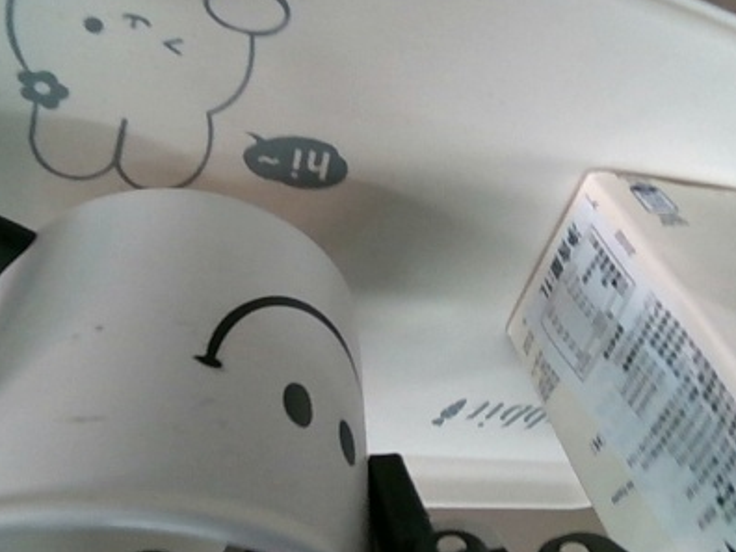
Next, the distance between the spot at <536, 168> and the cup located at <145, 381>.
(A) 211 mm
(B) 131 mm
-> (B) 131 mm
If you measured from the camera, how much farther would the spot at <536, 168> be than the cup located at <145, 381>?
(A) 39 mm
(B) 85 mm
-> (B) 85 mm
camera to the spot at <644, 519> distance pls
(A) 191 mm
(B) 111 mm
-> (A) 191 mm
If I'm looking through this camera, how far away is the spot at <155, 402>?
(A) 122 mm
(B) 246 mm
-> (A) 122 mm
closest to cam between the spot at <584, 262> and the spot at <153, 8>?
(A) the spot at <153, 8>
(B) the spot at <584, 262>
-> (A) the spot at <153, 8>
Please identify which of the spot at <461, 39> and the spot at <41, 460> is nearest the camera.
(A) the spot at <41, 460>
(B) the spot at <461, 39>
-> (A) the spot at <41, 460>
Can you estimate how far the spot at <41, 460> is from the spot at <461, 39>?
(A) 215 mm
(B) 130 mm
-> (B) 130 mm
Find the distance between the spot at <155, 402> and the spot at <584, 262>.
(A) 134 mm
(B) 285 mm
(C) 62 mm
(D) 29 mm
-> (A) 134 mm
